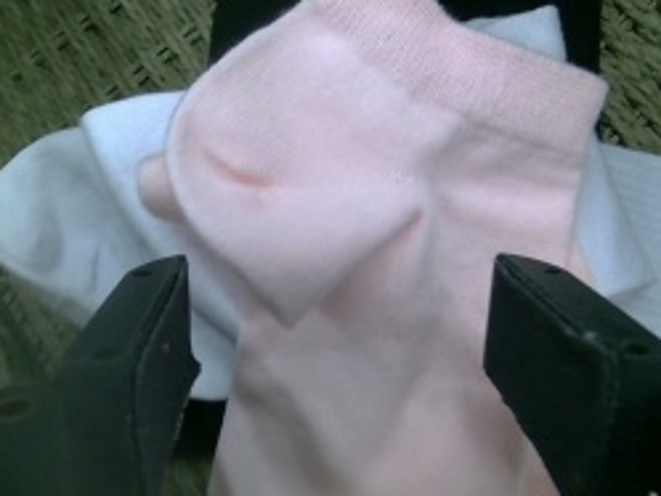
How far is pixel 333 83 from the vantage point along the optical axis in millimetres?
126

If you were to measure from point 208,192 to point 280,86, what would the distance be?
0.028 m

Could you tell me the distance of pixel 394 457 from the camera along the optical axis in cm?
13.6

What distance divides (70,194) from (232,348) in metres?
0.066

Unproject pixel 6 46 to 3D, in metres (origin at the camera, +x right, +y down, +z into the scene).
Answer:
(-0.112, -0.070, 0.192)

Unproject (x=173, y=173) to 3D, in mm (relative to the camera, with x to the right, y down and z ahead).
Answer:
(-32, -15, 116)

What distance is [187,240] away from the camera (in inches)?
5.37

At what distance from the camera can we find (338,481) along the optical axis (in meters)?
0.136

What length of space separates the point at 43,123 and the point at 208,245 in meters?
0.120

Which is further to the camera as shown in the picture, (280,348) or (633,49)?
(633,49)

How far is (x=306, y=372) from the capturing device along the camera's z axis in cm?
13.7

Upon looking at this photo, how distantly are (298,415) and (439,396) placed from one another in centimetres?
3.3

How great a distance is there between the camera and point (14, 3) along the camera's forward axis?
0.194m

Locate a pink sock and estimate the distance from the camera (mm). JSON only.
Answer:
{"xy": [388, 210], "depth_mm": 125}

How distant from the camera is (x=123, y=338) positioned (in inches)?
2.94

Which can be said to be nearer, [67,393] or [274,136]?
[67,393]

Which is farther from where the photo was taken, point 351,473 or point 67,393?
point 351,473

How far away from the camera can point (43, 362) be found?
17.3 cm
